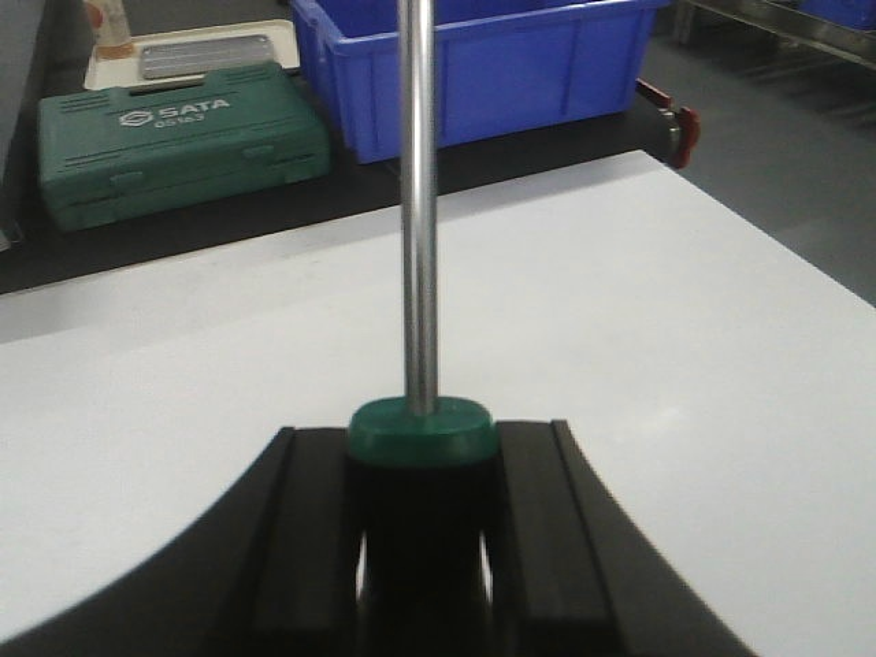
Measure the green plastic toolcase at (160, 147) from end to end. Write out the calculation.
Physical span ≈ 33.3 cm
Opposite edges: (41, 167), (319, 122)
Apparent span = √((319 - 41)² + (167 - 122)²) = 282 px
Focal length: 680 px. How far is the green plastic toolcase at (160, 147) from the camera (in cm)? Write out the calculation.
Distance = focal length · physical span / apparent span = 680 · 33.3 / 282 = 80.3 cm
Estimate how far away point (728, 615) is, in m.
0.485
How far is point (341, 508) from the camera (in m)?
0.086
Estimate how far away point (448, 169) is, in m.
0.945
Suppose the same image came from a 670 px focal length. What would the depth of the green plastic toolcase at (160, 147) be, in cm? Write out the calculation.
Distance = focal length · physical span / apparent span = 670 · 33.3 / 282 = 79.1 cm
